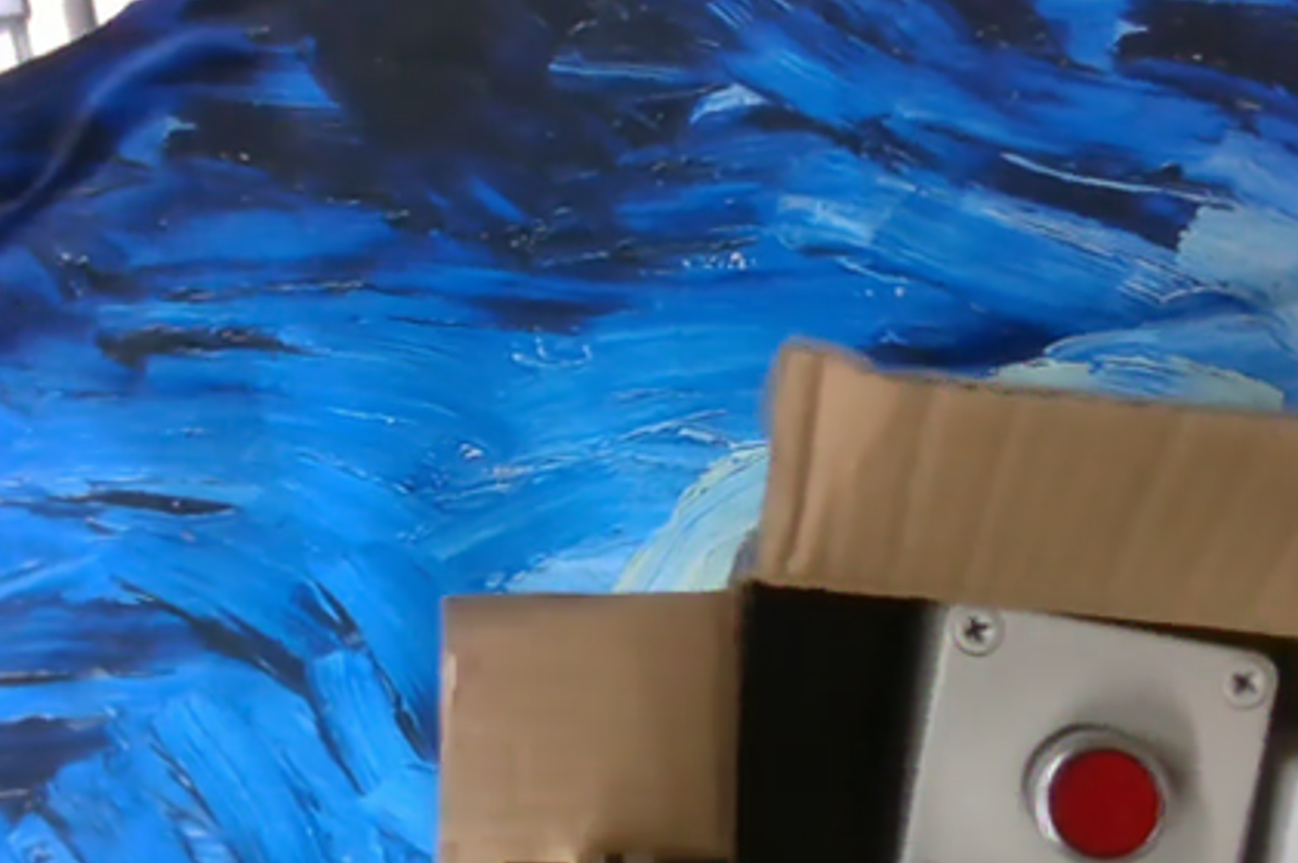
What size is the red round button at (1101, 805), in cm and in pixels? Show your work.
Actual size ≈ 2.4 cm
Opposite edges: (1049, 818), (1160, 791)
Size in the image = √((1160 - 1049)² + (818 - 791)²) = 114 px
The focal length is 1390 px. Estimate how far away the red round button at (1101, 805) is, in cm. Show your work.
Distance from the camera = focal length × actual size / size in the image = 1390 × 2.4 / 114 = 29.3 cm
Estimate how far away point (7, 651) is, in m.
0.42
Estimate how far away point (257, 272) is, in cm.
41.1
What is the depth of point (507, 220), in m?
0.41
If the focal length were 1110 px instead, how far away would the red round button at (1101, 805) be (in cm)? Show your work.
Distance from the camera = focal length × actual size / size in the image = 1110 × 2.4 / 114 = 23.4 cm
